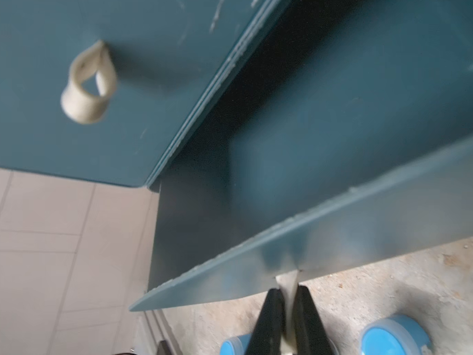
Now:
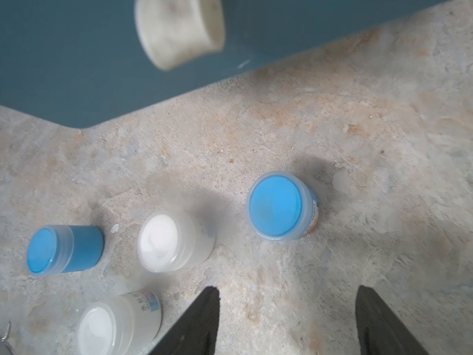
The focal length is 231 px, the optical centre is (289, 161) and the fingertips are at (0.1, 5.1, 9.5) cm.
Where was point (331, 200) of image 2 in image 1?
[444, 339]
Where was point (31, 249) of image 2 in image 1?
[221, 353]
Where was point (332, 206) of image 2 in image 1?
[447, 346]
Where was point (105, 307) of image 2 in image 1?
out of view
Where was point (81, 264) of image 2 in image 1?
out of view
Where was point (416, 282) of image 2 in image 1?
out of view
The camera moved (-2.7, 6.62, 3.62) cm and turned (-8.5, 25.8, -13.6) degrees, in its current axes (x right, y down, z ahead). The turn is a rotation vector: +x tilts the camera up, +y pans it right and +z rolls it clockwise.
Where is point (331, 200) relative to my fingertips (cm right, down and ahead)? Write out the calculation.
Same point in image 1: (444, 339)
Lens distortion: small, but non-square pixels can throw off triangulation
Estimated depth ~ 14.1 cm
Right of the camera = (x - centre x) * depth / focal length = (331 - 289) * 14.1 / 231 = 2.6 cm
Down from the camera = (y - centre y) * depth / focal length = (200 - 161) * 14.1 / 231 = 2.4 cm
Offset = (right, down, depth) - fingertips = (2.6, 2.4, 14.1) - (0.1, 5.1, 9.5) = (2.5, -2.7, 4.6) cm
Between the fingers? no
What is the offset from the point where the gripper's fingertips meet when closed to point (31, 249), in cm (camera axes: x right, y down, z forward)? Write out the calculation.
Same point in image 1: (221, 353)
Lens distortion: small, but non-square pixels can throw off triangulation
Estimated depth ~ 17.1 cm
Right of the camera ~ -19.2 cm
Down from the camera ~ 6.1 cm
Offset = (right, down, depth) - fingertips = (-19.2, 6.1, 17.1) - (0.1, 5.1, 9.5) = (-19.3, 1.0, 7.6) cm
Between the fingers? no
